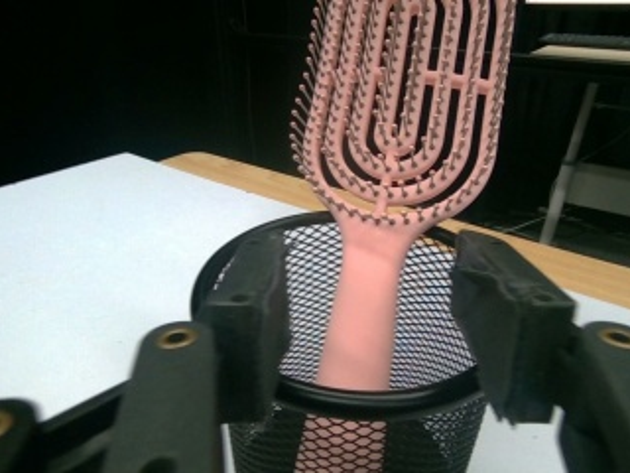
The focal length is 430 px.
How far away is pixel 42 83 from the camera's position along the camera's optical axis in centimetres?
92.6

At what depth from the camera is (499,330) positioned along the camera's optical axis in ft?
0.235

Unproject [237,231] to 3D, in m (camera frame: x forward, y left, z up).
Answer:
(0.354, 0.063, 0.004)

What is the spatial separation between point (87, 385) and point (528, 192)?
5.022 ft

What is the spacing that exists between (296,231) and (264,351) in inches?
3.39

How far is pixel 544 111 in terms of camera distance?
1.322m

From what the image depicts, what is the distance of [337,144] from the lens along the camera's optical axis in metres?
0.152

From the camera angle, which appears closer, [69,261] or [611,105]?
[69,261]

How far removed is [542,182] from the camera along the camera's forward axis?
141.0 cm

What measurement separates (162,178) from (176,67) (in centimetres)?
84.0

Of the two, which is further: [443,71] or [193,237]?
[193,237]

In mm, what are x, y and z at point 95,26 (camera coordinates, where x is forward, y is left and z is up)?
(977, 491, 471)

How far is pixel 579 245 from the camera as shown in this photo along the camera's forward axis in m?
1.549

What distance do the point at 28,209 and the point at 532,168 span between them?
56.69 inches

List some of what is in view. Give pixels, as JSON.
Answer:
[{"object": "black mesh cup", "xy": [361, 422]}, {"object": "pink hairbrush", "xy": [400, 119]}]

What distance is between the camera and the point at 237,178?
50.0 centimetres

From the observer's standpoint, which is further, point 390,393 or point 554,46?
point 554,46

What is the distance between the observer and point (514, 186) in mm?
1478
